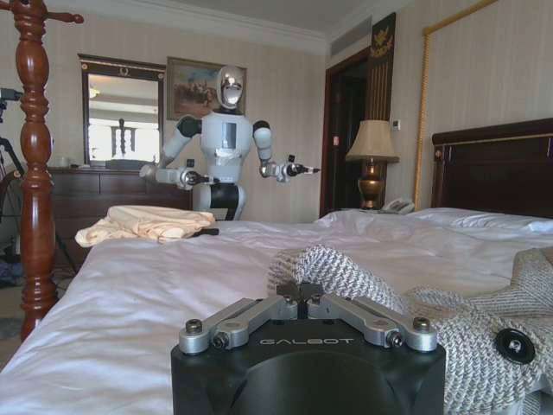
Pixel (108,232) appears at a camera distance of one hundred twenty-three centimetres.
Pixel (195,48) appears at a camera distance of three hundred forty-one centimetres.
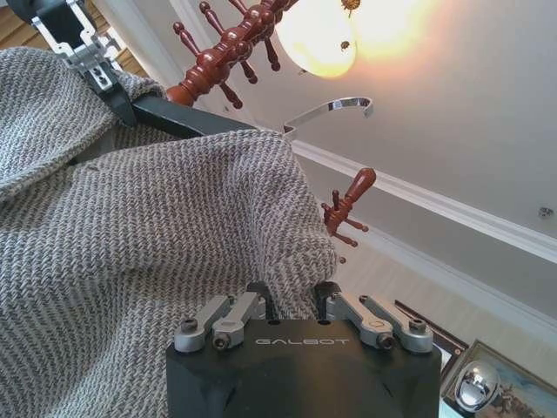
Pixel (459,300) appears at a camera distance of three hundred thirty-four centimetres.
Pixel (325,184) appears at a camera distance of four hundred one centimetres.
